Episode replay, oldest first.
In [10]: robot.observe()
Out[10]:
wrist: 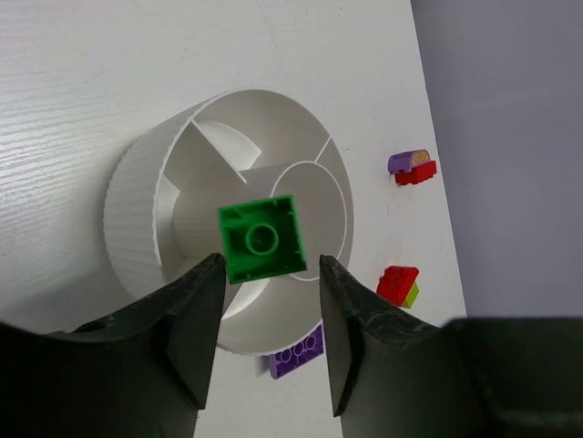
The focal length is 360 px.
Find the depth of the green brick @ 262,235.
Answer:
14.0 cm from the camera.
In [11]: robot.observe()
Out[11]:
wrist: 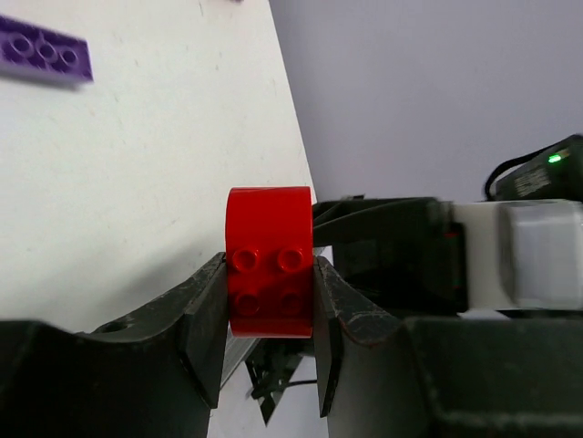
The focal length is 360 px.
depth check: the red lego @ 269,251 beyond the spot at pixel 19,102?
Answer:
No
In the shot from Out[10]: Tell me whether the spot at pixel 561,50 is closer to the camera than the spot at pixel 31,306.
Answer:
No
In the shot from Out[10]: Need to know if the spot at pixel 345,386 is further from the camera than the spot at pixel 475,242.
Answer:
No
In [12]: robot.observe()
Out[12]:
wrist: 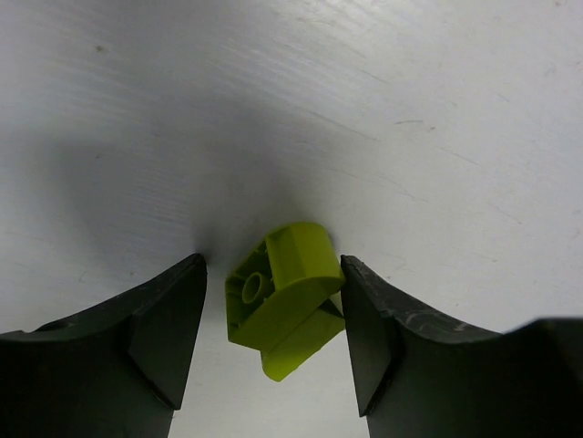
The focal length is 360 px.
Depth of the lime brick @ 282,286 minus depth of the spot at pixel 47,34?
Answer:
Roughly 2.9 cm farther from the camera.
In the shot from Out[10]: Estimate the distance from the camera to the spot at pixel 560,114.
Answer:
Depth: 50.9 cm.
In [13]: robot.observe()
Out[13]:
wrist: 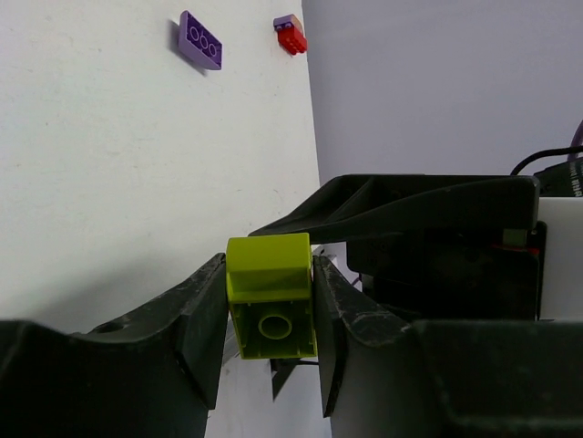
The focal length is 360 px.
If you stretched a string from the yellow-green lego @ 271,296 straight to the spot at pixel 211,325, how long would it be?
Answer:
3.0 cm
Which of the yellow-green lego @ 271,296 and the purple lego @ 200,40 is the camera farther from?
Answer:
Looks like the purple lego.
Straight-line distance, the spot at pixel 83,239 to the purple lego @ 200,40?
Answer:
Approximately 23.9 cm.
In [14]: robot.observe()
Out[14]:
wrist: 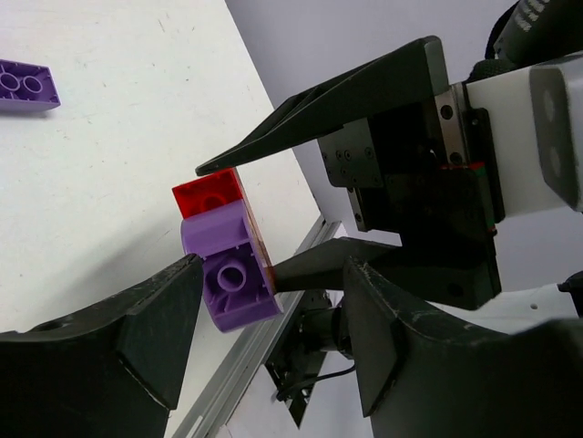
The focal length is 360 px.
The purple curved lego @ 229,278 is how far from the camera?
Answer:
The depth is 17.1 cm.
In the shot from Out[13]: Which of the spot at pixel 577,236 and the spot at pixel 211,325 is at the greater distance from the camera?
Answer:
My answer is the spot at pixel 577,236.
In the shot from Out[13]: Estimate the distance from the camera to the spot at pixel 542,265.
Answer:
16.1 cm.
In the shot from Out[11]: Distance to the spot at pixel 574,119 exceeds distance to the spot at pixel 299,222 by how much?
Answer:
By about 38.9 cm.
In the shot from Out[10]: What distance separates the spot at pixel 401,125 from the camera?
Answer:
That's 50.0 cm.
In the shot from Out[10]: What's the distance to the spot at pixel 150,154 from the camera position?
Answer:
Estimated at 16.8 cm.
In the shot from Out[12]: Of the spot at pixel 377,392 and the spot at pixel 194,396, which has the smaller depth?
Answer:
The spot at pixel 377,392 is nearer.
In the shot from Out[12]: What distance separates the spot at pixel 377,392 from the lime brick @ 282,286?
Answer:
I'd say 4.6 cm.
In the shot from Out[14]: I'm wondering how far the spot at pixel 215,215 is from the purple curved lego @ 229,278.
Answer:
About 3.1 cm, straight-line.
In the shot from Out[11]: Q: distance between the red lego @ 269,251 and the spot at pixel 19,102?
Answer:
Looks like 24.2 cm.
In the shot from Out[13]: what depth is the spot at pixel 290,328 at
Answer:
Around 13.9 cm.
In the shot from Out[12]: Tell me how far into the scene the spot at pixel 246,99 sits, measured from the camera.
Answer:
Its depth is about 11.4 cm.
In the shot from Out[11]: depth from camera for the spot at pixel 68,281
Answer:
27.9 cm or so.
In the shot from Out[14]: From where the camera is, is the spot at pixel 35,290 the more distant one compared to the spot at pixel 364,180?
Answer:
Yes
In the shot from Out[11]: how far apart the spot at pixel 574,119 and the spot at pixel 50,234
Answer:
The distance is about 67.5 cm.
